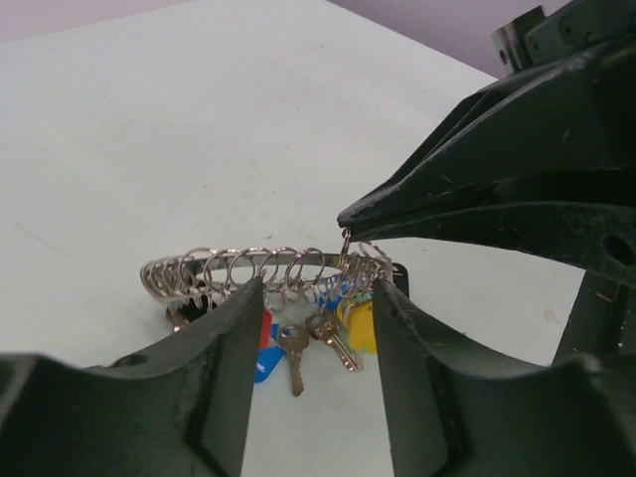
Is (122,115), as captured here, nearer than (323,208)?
No

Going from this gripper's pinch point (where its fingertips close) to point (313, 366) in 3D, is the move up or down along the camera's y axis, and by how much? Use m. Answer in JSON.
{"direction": "down", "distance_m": 0.072}

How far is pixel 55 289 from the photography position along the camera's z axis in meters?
0.284

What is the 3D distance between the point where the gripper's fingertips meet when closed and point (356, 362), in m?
0.153

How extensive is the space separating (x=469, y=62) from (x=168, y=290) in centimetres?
71.5

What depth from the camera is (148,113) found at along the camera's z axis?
17.39 inches

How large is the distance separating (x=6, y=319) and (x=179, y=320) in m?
0.116

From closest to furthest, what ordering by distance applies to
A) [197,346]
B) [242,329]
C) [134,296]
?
[197,346] → [242,329] → [134,296]

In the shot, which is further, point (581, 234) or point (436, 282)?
point (436, 282)

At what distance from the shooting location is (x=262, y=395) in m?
0.258

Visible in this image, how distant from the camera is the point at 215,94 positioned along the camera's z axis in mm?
487

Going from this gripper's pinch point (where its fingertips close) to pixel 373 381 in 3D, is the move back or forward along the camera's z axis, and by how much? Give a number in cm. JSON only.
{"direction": "forward", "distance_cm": 12.8}

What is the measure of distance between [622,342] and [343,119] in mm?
373

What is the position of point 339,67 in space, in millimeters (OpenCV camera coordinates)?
(27, -266, 589)

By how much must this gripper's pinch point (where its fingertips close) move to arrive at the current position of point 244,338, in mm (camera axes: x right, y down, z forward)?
(-20, 10, -40)

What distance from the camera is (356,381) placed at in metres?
0.275

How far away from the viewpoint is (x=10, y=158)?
363mm

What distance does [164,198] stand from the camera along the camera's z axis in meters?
0.362

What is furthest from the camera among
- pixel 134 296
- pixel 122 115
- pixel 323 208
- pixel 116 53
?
pixel 116 53

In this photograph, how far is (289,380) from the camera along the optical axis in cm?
26.8

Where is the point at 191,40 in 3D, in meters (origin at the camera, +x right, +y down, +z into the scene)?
(-0.192, -0.297, 0.569)

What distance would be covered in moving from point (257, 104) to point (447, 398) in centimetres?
48.0

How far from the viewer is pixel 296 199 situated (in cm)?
38.9

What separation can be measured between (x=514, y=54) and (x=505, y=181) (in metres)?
0.059

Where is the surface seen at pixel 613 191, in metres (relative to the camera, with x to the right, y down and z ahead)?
(0.066, -0.011, 0.087)

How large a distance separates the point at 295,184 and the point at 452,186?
289 millimetres

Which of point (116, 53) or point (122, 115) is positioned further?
point (116, 53)
